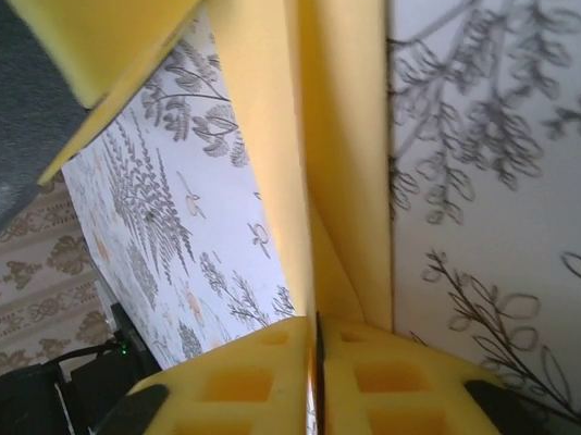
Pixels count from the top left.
Q: Q: lateral offset of the paper at pixel (338, 109) from the end effector's fingertips. [millimetres]
A: It comes to 4 millimetres to the right.
Q: How far up or down in the gripper frame must the TCP shift to be aligned with the paper at pixel (338, 109), in millimetres?
A: Jog 51 millimetres up.
Q: Distance of the paper at pixel (338, 109) from the lens, in millimetres?
A: Its depth is about 71 millimetres.
